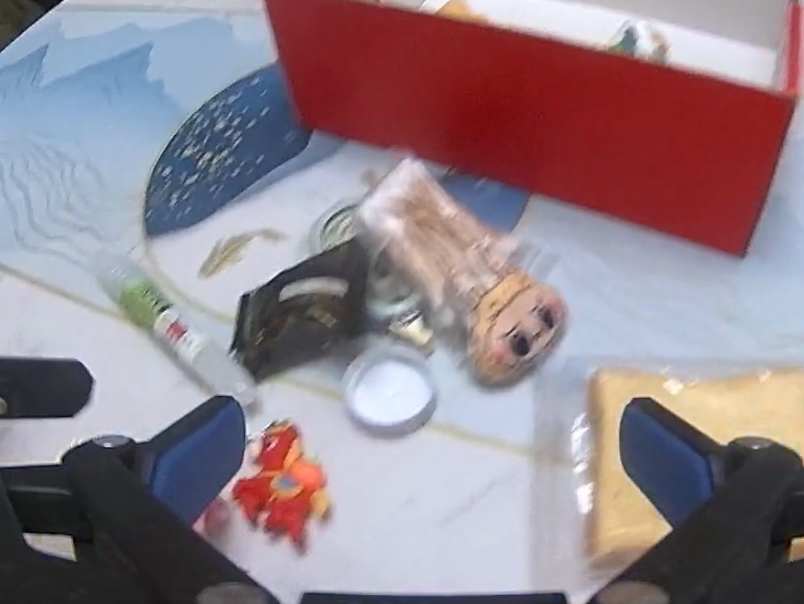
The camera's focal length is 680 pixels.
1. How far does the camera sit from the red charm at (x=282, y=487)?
About 0.261m.
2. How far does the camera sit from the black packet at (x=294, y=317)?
About 0.294m.
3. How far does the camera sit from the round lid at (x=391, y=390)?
About 0.302m.
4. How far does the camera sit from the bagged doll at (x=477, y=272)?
About 0.301m.
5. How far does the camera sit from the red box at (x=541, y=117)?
About 0.324m.
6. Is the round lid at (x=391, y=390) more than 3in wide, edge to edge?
no
